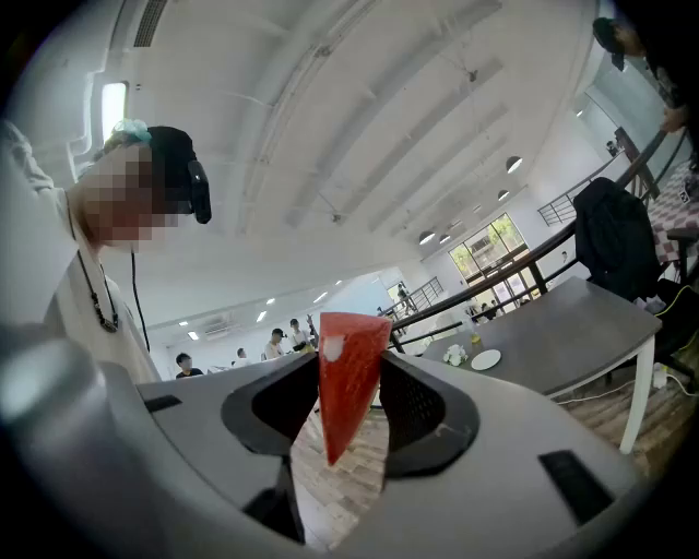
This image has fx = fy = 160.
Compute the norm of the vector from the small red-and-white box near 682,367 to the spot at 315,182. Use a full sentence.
The camera can't see the small red-and-white box from here.
Locate the watermelon slice and estimate the distance from the camera (m).
344,382, 0.08 metres
Could you work out the distance between the spot at 197,256 and the spot at 430,139? Use a full sentence.
Between the spot at 197,256 and the spot at 430,139, the distance is 4.87 metres.
